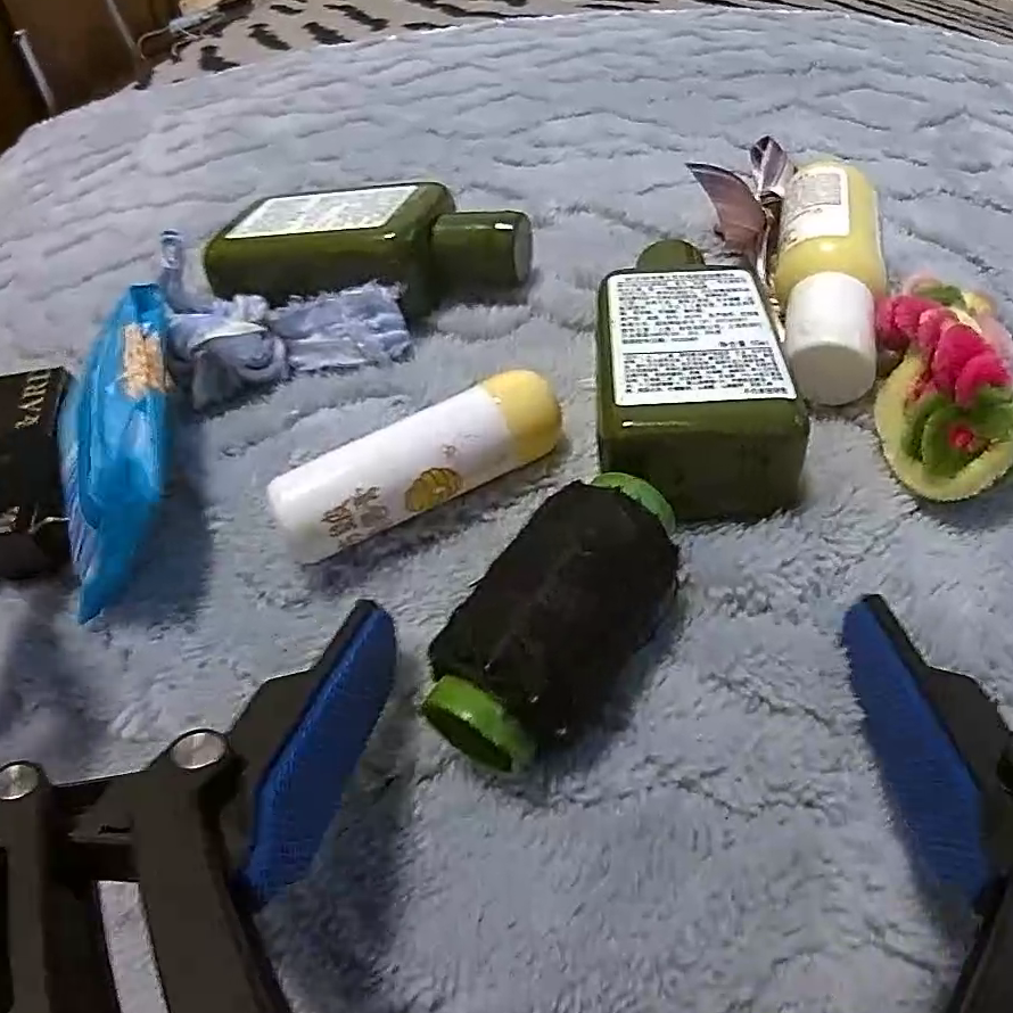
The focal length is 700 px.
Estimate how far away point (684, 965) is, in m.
0.078
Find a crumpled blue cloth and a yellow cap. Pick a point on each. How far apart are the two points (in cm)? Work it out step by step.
Crumpled blue cloth: at (297, 344), depth: about 18.5 cm
Yellow cap: at (524, 416), depth: about 14.8 cm
Gap across the image: about 7.4 cm
Depth gap = 18.5 - 14.8 = 3.7 cm
Total distance = sqrt(gap across the image^2 + depth gap^2) = sqrt(7.4^2 + 3.7^2) = 8.3 cm
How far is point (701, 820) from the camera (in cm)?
9.5
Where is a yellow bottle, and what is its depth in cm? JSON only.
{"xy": [824, 264], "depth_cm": 16.8}
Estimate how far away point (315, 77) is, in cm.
43.8
